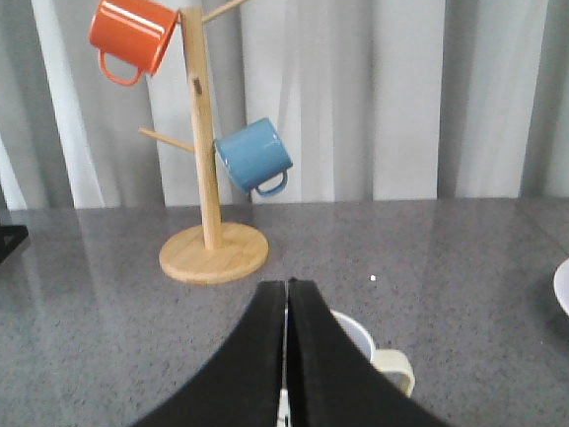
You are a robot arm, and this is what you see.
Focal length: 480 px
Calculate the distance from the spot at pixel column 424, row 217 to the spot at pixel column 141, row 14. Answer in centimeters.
Estimated: 44.2 cm.
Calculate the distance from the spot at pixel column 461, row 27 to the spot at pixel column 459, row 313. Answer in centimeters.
Estimated: 37.7 cm.
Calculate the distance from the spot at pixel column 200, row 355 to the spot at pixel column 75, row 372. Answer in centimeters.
Estimated: 10.8 cm.
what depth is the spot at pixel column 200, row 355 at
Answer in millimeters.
446 mm from the camera.
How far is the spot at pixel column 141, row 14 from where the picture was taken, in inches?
Close to 17.7 in.
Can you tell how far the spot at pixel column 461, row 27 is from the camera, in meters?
0.634 m.
